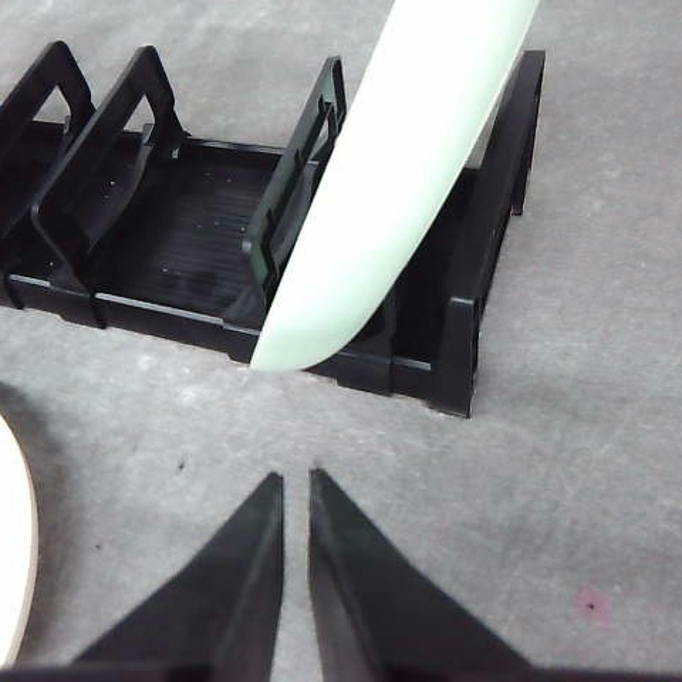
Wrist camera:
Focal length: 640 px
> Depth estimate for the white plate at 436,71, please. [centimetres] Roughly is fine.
13
